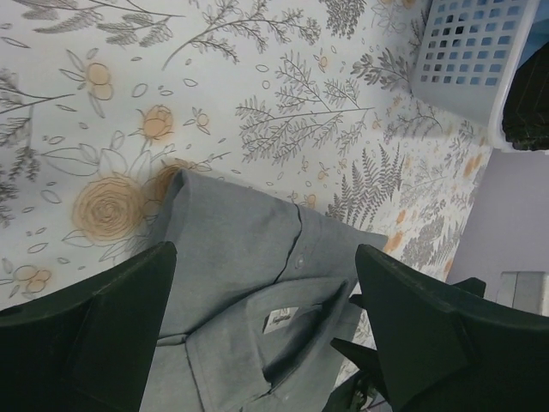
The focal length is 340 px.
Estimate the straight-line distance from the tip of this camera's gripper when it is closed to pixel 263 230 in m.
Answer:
0.09

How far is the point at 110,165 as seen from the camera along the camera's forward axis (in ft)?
0.59

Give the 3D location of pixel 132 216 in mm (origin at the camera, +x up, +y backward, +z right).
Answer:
(-5, -200, -81)

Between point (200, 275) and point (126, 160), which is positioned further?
point (200, 275)

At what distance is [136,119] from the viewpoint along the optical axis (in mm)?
183

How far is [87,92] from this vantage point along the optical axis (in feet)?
0.53

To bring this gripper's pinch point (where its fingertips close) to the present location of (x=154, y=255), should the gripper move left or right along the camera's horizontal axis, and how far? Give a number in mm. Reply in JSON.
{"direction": "left", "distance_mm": 40}

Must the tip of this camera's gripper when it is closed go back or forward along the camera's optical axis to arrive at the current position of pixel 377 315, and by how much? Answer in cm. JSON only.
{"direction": "back", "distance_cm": 2.9}

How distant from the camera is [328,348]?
0.35m

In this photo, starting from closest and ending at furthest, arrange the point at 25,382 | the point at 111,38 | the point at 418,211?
the point at 25,382, the point at 111,38, the point at 418,211

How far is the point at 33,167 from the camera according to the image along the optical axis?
0.16 m

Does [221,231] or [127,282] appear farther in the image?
[221,231]

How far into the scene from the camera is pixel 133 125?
0.18 meters

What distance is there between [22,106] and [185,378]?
0.18 meters

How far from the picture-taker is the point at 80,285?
94mm

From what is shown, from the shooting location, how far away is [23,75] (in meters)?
0.14

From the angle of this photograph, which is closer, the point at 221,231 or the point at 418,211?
the point at 221,231

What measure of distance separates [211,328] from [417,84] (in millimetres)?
310

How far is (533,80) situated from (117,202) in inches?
13.58

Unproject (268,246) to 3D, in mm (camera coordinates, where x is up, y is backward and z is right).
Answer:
(-27, -240, 1)

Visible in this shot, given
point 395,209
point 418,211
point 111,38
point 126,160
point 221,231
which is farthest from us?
point 418,211

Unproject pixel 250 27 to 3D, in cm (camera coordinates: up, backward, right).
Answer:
(11.4, -21.0, -1.1)

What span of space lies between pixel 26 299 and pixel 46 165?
2.87 inches

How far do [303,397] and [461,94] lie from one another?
0.33 m

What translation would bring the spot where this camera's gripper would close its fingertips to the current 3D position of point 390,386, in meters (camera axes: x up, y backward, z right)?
(-0.039, 0.042, 0.041)

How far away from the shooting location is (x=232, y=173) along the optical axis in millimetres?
240

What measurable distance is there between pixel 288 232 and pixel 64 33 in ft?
0.58
